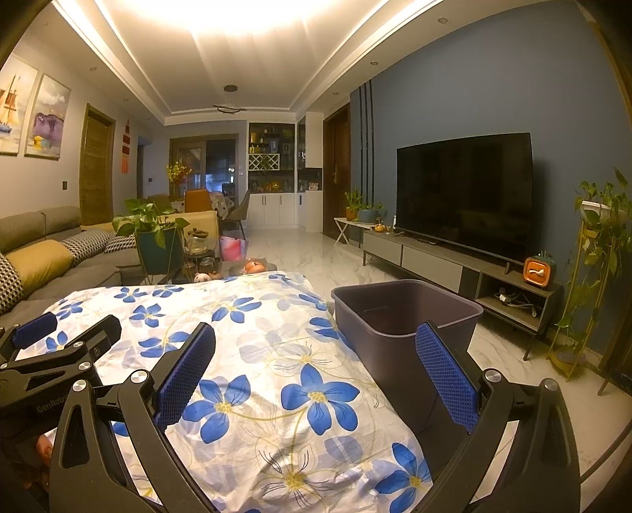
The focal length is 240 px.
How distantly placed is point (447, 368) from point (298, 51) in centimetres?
335.4

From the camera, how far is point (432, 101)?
173.5 cm

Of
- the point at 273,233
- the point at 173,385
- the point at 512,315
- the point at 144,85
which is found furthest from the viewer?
the point at 273,233

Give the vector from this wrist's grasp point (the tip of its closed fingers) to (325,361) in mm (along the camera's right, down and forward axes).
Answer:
(13, 107, 192)

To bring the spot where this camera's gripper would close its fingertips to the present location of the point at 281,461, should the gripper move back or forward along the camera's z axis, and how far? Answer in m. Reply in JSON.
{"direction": "forward", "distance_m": 0.053}

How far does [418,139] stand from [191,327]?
8.018 feet

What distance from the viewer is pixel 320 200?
15.387 feet

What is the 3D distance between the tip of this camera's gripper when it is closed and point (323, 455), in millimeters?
179

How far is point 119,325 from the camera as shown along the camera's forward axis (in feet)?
0.385

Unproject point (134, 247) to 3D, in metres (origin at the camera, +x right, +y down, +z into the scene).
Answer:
(-1.557, -0.099, 1.686)

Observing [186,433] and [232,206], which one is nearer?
[186,433]

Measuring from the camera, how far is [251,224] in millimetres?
4939

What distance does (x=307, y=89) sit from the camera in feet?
10.929

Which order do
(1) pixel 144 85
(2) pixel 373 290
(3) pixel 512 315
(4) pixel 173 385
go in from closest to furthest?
(4) pixel 173 385
(2) pixel 373 290
(3) pixel 512 315
(1) pixel 144 85

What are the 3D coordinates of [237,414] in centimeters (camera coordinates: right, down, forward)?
(-8.9, 17.7, 22.8)

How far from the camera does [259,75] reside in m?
2.770

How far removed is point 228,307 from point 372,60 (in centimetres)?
301.3

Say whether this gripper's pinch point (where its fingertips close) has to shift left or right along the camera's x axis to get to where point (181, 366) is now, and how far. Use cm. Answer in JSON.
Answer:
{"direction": "left", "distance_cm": 5.2}

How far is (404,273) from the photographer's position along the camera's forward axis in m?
2.313

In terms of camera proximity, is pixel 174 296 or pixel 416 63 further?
pixel 416 63

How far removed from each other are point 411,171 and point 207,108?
160.10 inches

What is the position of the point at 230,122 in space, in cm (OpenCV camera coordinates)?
(-176.6, -284.4, 430.9)

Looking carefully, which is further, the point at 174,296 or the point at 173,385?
the point at 174,296

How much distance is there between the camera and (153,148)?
3884 millimetres

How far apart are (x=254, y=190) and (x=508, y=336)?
16.016ft

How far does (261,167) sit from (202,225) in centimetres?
309.3

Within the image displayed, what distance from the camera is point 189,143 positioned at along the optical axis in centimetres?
420.2
